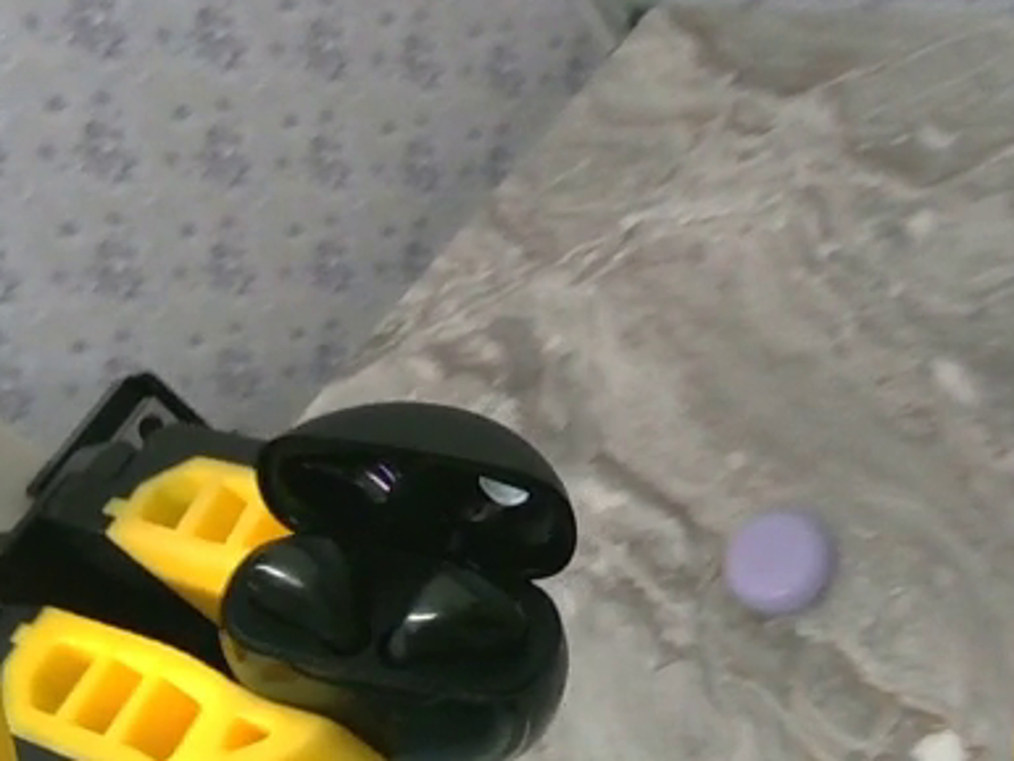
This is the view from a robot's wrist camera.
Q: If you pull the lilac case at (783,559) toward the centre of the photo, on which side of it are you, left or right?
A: Left
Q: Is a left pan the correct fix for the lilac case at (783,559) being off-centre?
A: No
